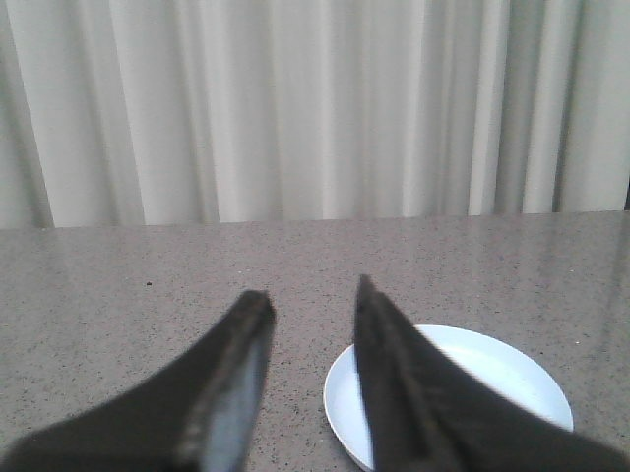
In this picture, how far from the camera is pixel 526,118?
29.6 inches

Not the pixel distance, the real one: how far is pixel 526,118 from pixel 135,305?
24.5 inches

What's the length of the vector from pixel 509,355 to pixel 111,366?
14.4 inches

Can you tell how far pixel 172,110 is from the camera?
30.2 inches

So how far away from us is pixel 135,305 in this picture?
22.5 inches

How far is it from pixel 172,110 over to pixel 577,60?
24.5 inches

